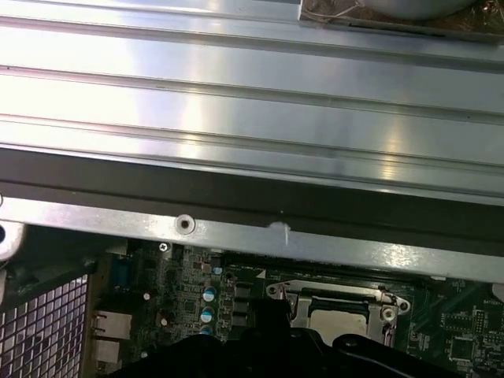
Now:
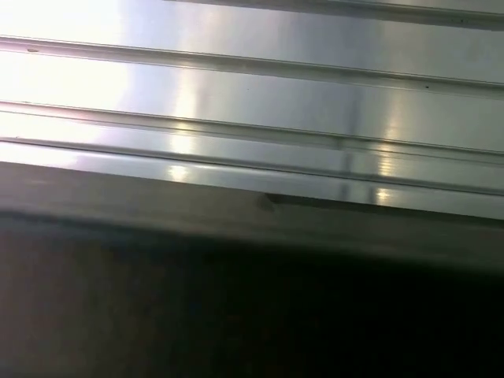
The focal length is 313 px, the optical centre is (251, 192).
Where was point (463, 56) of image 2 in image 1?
[499, 95]
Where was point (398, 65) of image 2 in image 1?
[449, 102]
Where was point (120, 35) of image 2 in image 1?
[237, 77]
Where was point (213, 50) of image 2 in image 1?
[308, 89]
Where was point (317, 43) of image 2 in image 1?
[388, 85]
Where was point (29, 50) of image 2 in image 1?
[160, 88]
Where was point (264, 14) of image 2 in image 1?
[348, 63]
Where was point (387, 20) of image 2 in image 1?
[441, 68]
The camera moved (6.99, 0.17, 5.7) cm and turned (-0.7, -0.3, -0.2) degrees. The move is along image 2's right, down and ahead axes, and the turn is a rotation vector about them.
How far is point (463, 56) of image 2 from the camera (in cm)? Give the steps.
Match in image 1: (499, 95)
Lens distortion: small
With the camera's turn undone = (499, 95) rotated by (0.7, 0.3, 0.2) degrees = (503, 91)
Shift in x = 503 − 463 = 40 px
Pixels from centre = 503 − 251 = 252 px
Depth = (focal length × move right − pixels from centre × move ahead) ÷ shift = (313 × 6.99 − 252 × 5.7) ÷ 40 = (2187.87 − 1436.4) ÷ 40 = 751.47 ÷ 40 = 18.8 cm
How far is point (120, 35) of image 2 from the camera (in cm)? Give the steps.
Match in image 1: (237, 77)
Lens distortion: small
With the camera's turn undone = (237, 77) rotated by (0.7, 0.3, 0.2) degrees = (239, 73)
Shift in x = 239 − 120 = 119 px
Pixels from centre = 239 − 251 = -12 px
Depth = (focal length × move right − pixels from centre × move ahead) ÷ shift = (313 × 6.99 − (-12) × 5.7) ÷ 119 = (2187.87 − (-68.4)) ÷ 119 = 2256.27 ÷ 119 = 19.0 cm
